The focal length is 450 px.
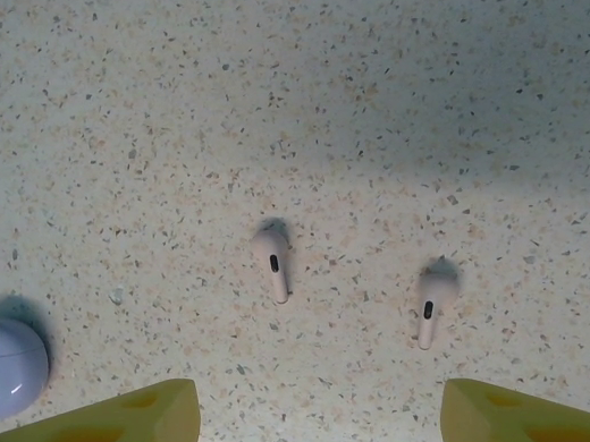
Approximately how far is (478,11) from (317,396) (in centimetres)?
18.3

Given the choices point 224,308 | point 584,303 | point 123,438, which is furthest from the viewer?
point 224,308

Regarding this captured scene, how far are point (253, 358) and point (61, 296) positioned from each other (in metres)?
0.11

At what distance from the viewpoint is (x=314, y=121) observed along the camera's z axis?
20.4cm

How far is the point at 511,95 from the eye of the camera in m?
0.18

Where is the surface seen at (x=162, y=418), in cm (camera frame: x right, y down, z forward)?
(-2.2, 3.3, 7.4)

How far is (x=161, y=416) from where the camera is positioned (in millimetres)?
74

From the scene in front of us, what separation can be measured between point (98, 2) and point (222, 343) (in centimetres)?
18.2

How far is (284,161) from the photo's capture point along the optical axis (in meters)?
0.21

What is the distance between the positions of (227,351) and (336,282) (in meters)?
0.06

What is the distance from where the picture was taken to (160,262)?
21.9cm

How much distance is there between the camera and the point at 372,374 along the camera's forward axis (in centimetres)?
19.4

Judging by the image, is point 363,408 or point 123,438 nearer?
point 123,438

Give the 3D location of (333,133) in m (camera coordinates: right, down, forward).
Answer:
(0.017, -0.039, 0.201)

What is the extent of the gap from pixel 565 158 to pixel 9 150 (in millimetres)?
270

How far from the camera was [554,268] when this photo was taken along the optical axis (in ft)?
0.58

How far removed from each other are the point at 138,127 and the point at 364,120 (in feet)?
0.36

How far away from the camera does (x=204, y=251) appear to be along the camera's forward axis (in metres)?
0.21

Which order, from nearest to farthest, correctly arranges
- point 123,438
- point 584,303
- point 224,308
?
point 123,438
point 584,303
point 224,308

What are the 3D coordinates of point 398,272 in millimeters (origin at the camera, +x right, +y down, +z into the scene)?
(46, 23, 193)

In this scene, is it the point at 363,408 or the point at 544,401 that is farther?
the point at 363,408

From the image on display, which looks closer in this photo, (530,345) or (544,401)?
(544,401)

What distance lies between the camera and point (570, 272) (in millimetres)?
177
